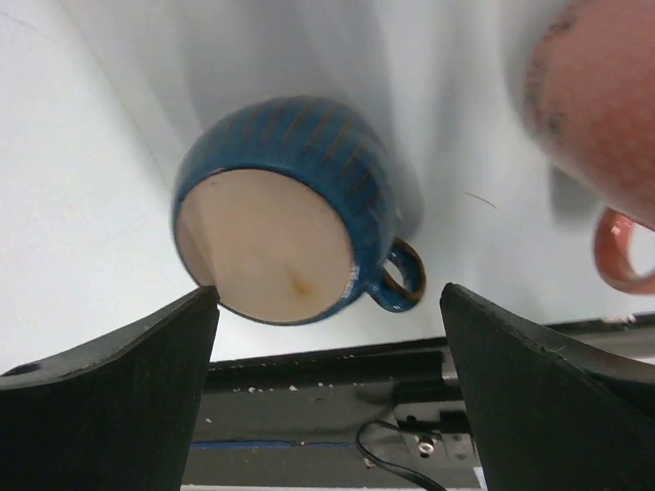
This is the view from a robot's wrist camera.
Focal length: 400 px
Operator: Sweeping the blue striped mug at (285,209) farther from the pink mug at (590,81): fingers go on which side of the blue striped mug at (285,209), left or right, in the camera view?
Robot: right
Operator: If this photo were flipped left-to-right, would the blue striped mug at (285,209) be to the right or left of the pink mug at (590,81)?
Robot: right
